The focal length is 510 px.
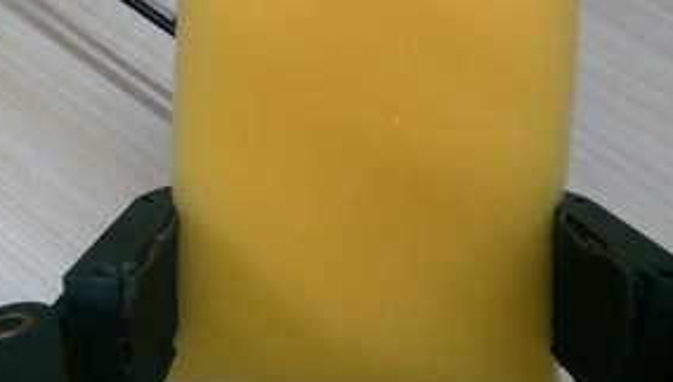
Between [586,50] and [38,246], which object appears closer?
[38,246]

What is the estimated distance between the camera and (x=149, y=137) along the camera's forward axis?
20.3 cm

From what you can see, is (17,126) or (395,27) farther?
(17,126)

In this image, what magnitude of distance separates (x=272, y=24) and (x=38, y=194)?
15.5 cm

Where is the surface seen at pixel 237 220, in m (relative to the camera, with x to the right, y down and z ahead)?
(-0.018, 0.005, 0.090)

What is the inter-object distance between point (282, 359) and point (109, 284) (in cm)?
3.8

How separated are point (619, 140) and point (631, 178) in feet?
0.054

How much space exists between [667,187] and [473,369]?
0.558ft

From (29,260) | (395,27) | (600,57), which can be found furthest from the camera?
(600,57)

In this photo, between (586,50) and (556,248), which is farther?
(586,50)

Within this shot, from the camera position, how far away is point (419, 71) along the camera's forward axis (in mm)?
88

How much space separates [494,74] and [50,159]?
0.180 meters

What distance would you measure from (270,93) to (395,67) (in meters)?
0.022

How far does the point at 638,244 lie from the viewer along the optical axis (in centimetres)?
7.8

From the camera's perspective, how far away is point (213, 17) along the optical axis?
88 millimetres

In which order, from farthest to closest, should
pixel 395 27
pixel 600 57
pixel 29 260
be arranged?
pixel 600 57, pixel 29 260, pixel 395 27

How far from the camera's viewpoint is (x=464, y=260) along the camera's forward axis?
3.56 inches

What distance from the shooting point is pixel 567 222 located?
0.088 metres

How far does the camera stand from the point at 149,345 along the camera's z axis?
0.075m

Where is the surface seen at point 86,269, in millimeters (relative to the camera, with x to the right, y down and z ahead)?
(-34, 11, 67)

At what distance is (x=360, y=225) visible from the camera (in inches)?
3.54

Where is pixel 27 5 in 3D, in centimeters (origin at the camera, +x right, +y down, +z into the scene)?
(-13.2, -7.9, 21.1)

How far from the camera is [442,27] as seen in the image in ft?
0.288
